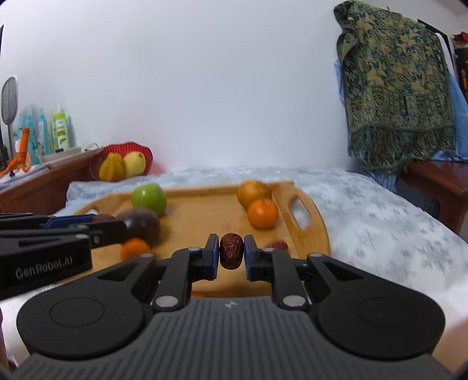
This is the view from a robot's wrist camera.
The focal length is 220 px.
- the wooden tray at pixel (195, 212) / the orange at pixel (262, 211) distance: 12.3 centimetres
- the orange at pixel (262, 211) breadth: 4.2 centimetres
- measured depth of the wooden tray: 35.1 centimetres
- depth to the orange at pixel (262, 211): 27.8 centimetres
